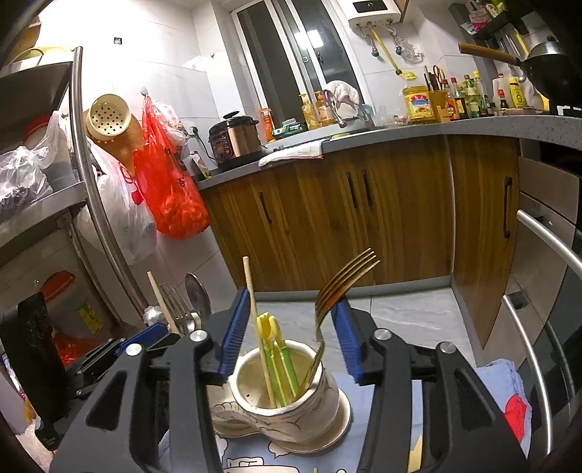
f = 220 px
nearer item, the spot at (309, 181) vs the spot at (255, 110): the spot at (309, 181)
the spot at (411, 115) depth estimate: 953 mm
closest to lens, the spot at (386, 135) or the spot at (211, 74): the spot at (386, 135)
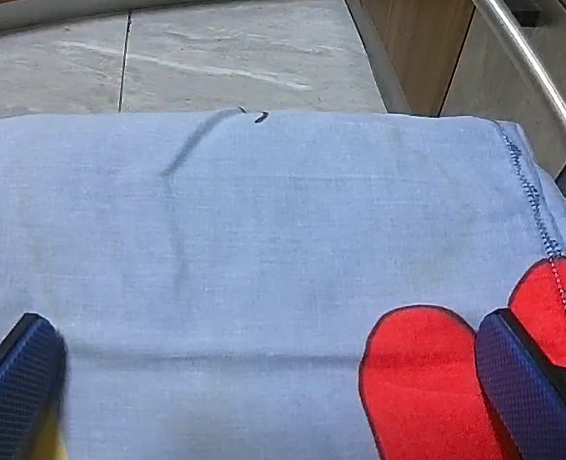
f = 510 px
nearer item, the spot at (345, 107) vs the spot at (215, 302): the spot at (215, 302)
the spot at (179, 166) depth estimate: 132 mm
closest to lens, the spot at (77, 38) or the spot at (82, 169): the spot at (82, 169)
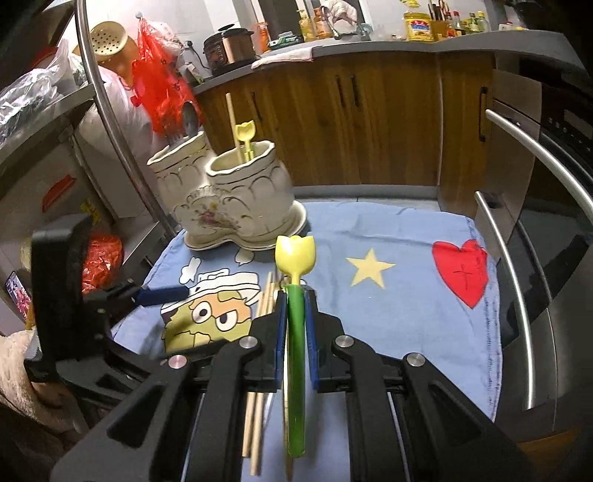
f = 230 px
nearer item, the spot at (268, 114) vs the spot at (151, 328): the spot at (151, 328)
the spot at (210, 127) depth estimate: 1090 mm
closest to lens, the spot at (356, 126) or the spot at (414, 265): the spot at (414, 265)
